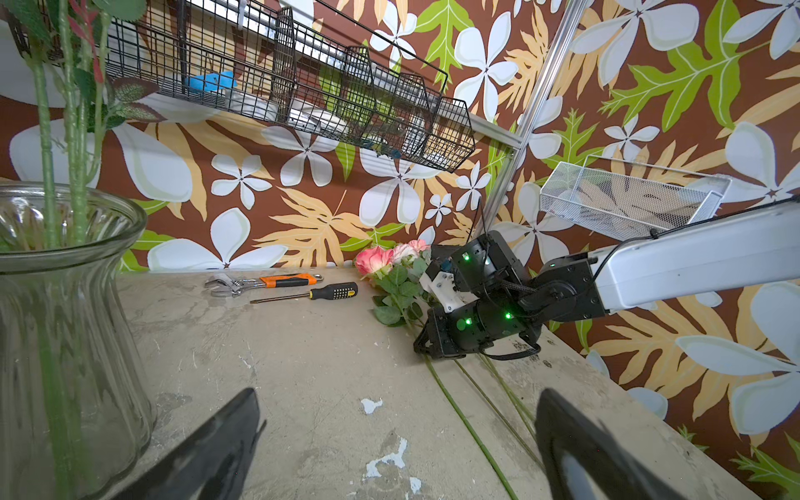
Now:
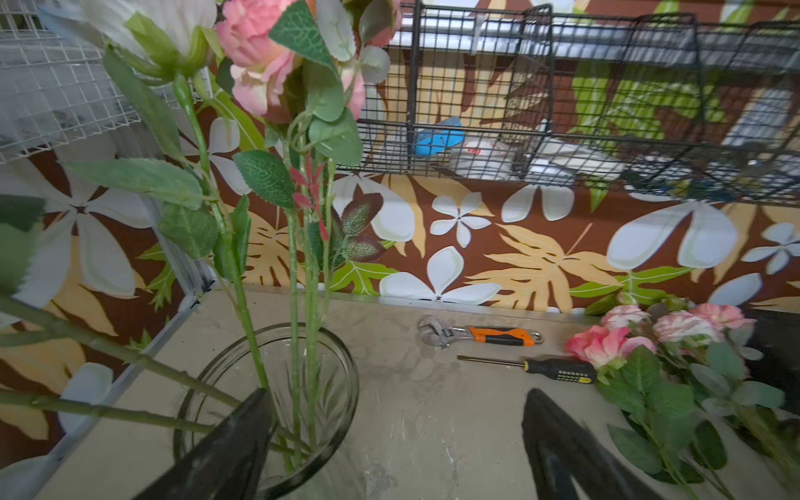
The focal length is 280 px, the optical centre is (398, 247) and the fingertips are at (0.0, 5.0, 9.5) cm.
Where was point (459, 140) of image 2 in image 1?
[229, 82]
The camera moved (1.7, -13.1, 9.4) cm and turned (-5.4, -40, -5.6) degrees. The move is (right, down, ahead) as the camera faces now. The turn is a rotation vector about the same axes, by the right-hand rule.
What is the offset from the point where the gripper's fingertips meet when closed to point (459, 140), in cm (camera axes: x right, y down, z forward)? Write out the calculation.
In image 1: (229, 82)
Lens distortion: small, but non-square pixels can throw off triangulation
Depth ≈ 28.1 cm
Right of the camera ≈ 6.2 cm
Down from the camera ≈ -10.1 cm
Offset = (right, down, depth) − fingertips = (6.2, -10.1, 28.1) − (0.0, 5.0, 9.5) = (6.2, -15.1, 18.6) cm
Between the fingers? no
